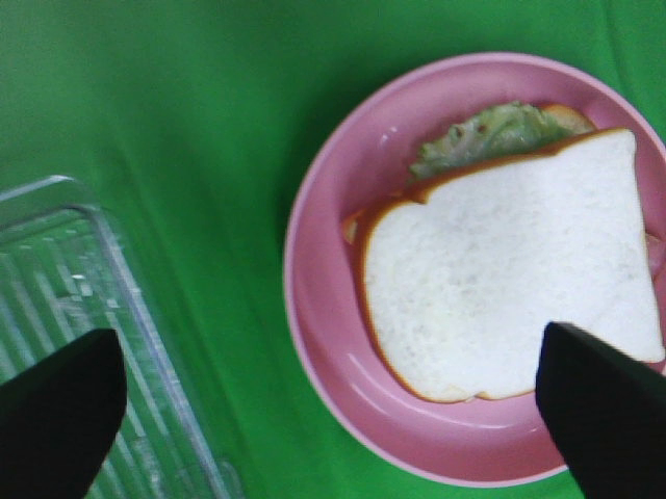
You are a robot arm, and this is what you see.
How far does the hand need to go straight ahead to be even with the plate at (477, 442)? Tell me briefly.

About 4.4 inches, forward only.

is the plate at (477, 442) left of the jaws

no

